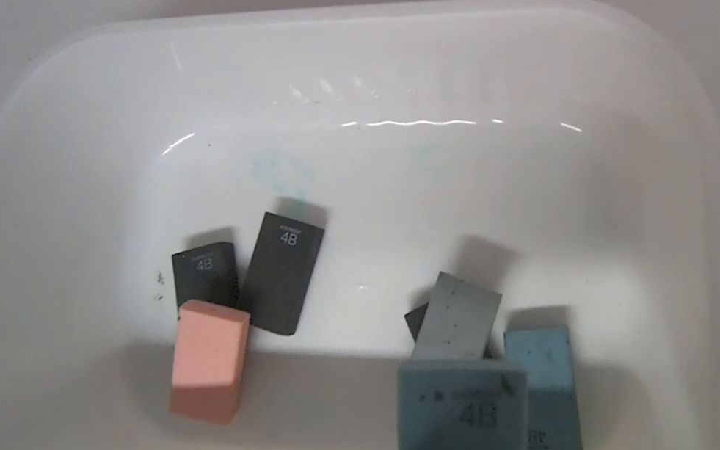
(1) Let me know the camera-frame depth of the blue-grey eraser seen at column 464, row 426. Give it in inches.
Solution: Roughly 3.4 inches from the viewpoint.
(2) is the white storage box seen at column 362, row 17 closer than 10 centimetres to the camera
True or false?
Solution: False
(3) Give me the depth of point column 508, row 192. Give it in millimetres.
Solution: Approximately 198 millimetres.
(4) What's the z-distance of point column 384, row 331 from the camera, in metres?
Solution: Looks like 0.209 metres.
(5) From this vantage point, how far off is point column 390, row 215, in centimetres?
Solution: The depth is 21.4 centimetres.
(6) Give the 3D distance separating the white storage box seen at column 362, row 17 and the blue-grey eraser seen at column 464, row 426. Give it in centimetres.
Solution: They're about 12.3 centimetres apart.
